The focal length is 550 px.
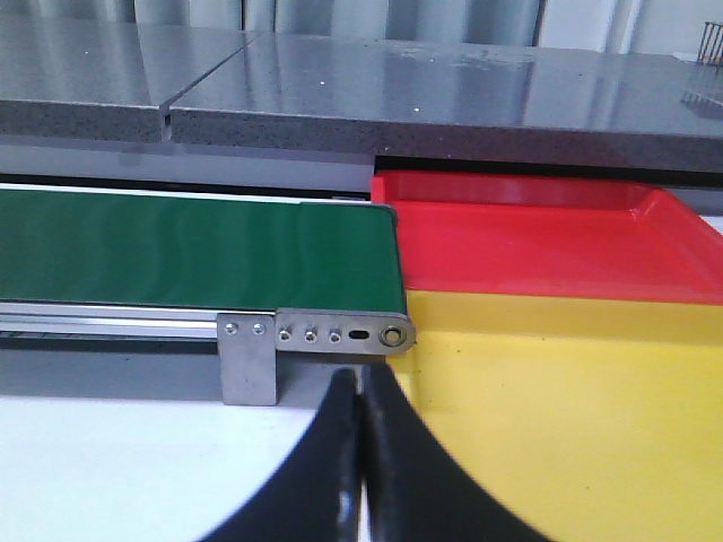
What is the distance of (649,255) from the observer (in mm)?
544

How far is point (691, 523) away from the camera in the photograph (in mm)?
288

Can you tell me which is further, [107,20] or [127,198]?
[107,20]

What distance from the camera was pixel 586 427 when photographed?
1.123 feet

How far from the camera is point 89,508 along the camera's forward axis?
28.2 centimetres

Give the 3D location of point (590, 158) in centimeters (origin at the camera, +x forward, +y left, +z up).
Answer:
(59.9, -24.8, 10.6)

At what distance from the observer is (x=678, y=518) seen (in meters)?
0.290

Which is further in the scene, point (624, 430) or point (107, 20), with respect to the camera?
point (107, 20)

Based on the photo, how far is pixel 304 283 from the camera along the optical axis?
34.5cm

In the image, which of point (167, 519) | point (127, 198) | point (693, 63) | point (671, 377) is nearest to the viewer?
point (167, 519)

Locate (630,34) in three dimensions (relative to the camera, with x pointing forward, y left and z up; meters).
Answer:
(1.157, -0.563, 0.461)

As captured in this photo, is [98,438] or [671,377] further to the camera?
[671,377]

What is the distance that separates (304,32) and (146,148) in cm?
64.5

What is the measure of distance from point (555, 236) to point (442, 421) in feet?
0.979

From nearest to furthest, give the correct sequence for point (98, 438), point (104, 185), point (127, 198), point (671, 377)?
point (98, 438)
point (671, 377)
point (127, 198)
point (104, 185)

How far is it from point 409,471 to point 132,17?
1.251 meters

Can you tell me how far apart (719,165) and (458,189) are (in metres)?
0.278

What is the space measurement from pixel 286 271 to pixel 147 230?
0.369 ft

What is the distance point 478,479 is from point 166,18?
1105mm

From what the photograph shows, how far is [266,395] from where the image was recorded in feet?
1.131

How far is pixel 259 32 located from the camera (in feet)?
3.654

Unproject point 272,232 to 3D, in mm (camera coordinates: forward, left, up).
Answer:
(405, 62, 19)

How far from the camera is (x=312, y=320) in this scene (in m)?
0.317
